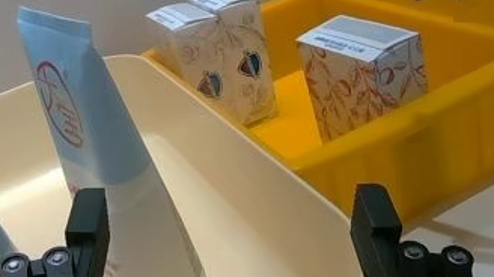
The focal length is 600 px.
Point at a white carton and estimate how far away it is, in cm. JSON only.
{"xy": [365, 71], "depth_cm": 30.1}
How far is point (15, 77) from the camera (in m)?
0.464
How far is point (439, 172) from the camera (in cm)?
33.1
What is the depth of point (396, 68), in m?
0.302
